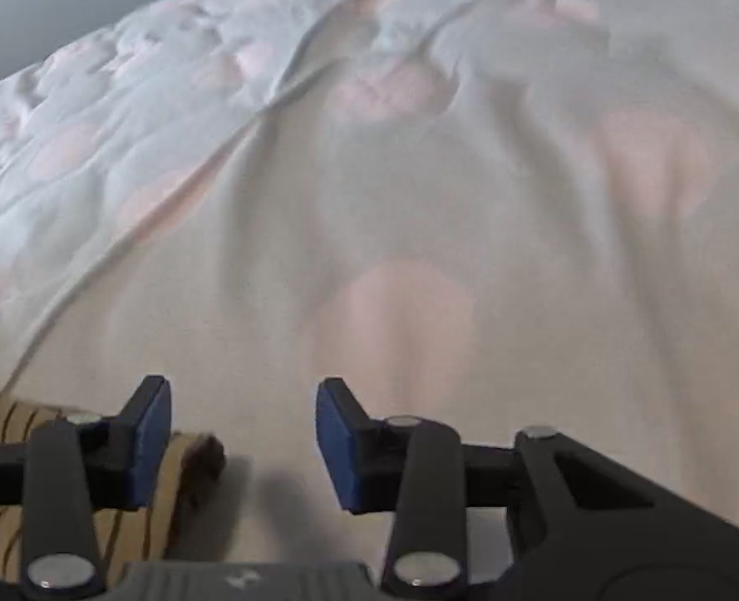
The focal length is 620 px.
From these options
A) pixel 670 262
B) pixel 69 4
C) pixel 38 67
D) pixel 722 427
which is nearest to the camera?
pixel 722 427

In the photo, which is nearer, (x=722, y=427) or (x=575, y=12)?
(x=722, y=427)

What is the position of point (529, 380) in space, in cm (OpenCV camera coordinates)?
(5.3, 2.6, 19.9)

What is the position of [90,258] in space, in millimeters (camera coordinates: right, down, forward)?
(-150, -22, 311)

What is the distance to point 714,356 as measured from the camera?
18.5 centimetres

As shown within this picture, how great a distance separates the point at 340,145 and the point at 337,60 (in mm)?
114

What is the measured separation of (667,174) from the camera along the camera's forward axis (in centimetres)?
24.9

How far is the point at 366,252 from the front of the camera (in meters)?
0.261

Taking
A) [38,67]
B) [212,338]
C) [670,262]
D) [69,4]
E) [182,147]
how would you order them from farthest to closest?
[69,4] > [38,67] > [182,147] > [212,338] > [670,262]

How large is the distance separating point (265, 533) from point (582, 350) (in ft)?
0.387

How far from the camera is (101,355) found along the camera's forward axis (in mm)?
254

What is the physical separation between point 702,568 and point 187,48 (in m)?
0.583

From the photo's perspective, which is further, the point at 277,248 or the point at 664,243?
the point at 277,248

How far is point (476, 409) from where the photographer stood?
198 mm

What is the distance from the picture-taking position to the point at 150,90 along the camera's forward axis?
47.8cm

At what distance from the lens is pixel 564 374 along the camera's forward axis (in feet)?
0.648

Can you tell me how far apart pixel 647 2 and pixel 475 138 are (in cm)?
20.7

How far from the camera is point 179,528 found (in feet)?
0.606

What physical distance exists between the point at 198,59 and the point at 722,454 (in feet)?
1.616

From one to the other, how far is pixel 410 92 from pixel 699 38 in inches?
7.60

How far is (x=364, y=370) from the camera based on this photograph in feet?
0.718

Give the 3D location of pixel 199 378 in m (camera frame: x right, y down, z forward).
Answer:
(-0.065, 0.031, 0.232)

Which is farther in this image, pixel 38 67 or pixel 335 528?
pixel 38 67
